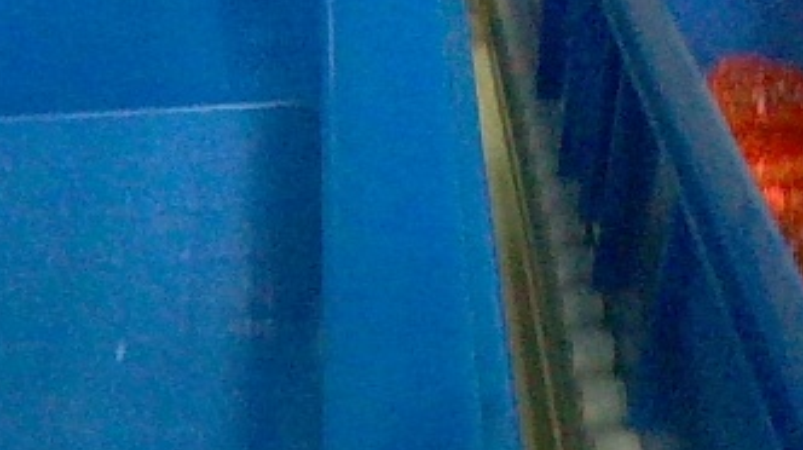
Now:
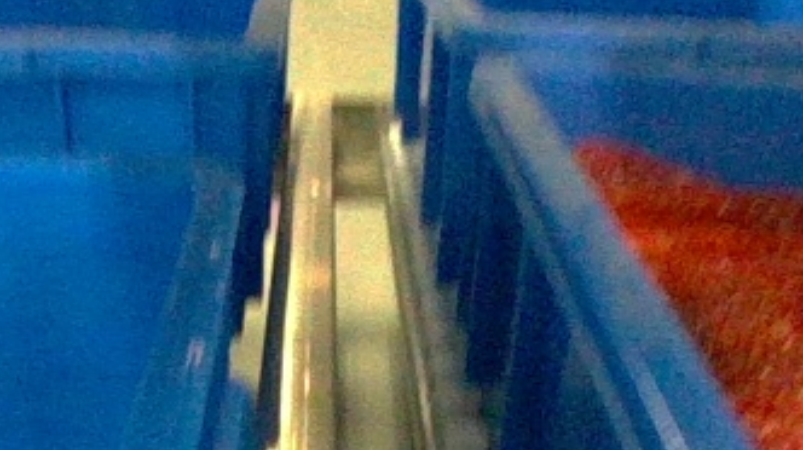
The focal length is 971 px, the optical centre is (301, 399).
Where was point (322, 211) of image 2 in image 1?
hidden
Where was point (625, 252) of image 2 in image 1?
[789, 267]
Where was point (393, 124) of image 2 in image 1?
out of view
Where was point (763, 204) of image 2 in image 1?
out of view
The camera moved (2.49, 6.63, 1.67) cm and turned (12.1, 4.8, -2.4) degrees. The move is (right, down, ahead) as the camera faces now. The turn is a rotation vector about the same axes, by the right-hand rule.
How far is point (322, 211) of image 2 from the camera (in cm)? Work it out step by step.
Match in image 1: hidden, so can't triangulate
Depth by eye ≈ 71.6 cm
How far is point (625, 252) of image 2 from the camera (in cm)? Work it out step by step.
Match in image 1: (789, 267)
Lens distortion: small
With the camera's turn undone = (789, 267) rotated by (-12.1, -4.8, 2.4) degrees = (690, 492)
Shift in y = 492 - 252 = 240 px
Pixels from centre = 492 - 399 = 93 px
Depth = (focal length * move down - pixels from centre * move ahead) / shift = (971 * 6.63 - 93 * 1.67) / 240 = (6437.73 - 155.31) / 240 = 6282.42 / 240 = 26.2 cm
